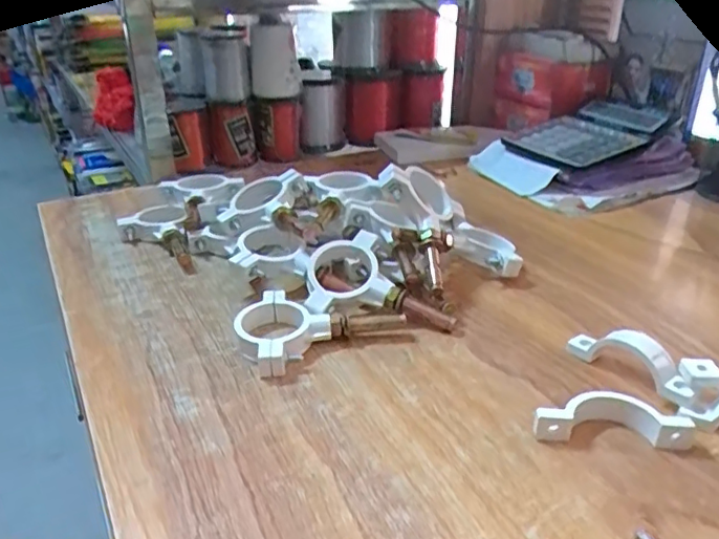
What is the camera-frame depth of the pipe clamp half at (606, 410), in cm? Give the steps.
Opposite edges: (534, 414), (696, 426)
Actual size across the view: about 9.8 cm
Size in pixels = sqrt((696 - 534)^2 + (426 - 414)^2) = 162 px
Focal length: about 610 px
Depth = focal length * actual size / size in pixels = 610 * 9.8 / 162 = 36.9 cm
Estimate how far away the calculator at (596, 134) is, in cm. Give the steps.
Opposite edges: (502, 141), (669, 115)
Actual size across the view: about 21.4 cm
Size in pixels = sqrt((669 - 502)^2 + (141 - 115)^2) = 169 px
Depth = focal length * actual size / size in pixels = 610 * 21.4 / 169 = 77.2 cm
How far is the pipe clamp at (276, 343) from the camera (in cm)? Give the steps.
Opposite edges: (258, 371), (329, 315)
Actual size across the view: about 6.6 cm
Size in pixels = sqrt((329 - 258)^2 + (371 - 315)^2) = 90 px
Depth = focal length * actual size / size in pixels = 610 * 6.6 / 90 = 44.7 cm
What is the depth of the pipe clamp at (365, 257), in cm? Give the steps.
Opposite edges: (306, 284), (395, 284)
Actual size across the view: about 7.1 cm
Size in pixels = 395 - 306 = 89 px
Depth = focal length * actual size / size in pixels = 610 * 7.1 / 89 = 48.7 cm
